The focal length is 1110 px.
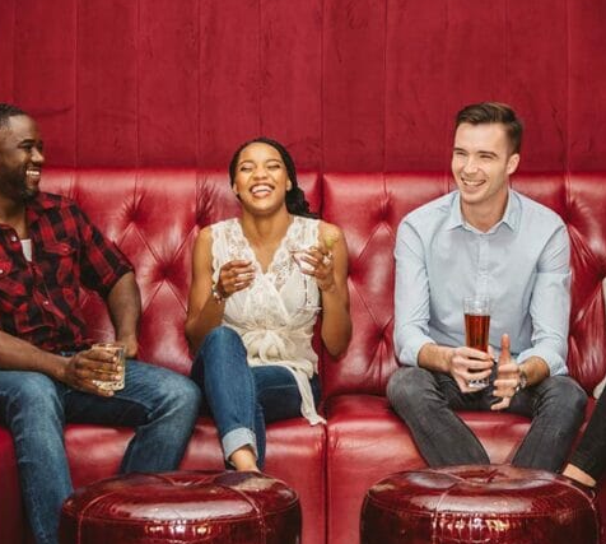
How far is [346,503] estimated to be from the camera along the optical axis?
277cm

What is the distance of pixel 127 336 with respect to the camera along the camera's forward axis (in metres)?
3.12

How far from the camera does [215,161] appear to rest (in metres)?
3.72

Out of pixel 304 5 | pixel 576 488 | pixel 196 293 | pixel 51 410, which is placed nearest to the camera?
pixel 576 488

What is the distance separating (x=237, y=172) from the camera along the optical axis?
3124 mm

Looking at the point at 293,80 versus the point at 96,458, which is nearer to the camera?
the point at 96,458

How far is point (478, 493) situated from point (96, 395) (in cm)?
115

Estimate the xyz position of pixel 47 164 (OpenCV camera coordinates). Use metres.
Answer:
(-0.85, -0.36, 3.72)

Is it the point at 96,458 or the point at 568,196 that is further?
the point at 568,196

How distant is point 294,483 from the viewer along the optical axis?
277cm

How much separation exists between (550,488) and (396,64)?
198cm

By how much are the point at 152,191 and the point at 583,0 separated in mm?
1580

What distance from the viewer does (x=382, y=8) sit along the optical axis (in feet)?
12.1

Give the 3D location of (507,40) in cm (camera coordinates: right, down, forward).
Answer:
(68, -78, 370)

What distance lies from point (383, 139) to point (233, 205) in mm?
672

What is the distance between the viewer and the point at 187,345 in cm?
324

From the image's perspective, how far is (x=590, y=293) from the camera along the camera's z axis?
10.7ft

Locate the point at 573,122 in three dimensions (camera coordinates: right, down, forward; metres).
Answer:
(0.91, -0.50, 3.72)

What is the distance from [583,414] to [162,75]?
1.83 m

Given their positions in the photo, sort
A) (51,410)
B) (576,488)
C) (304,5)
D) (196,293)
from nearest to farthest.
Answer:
(576,488)
(51,410)
(196,293)
(304,5)

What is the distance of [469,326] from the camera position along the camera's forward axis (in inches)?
98.2

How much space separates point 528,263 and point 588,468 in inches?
26.5

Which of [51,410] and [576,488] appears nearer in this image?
[576,488]
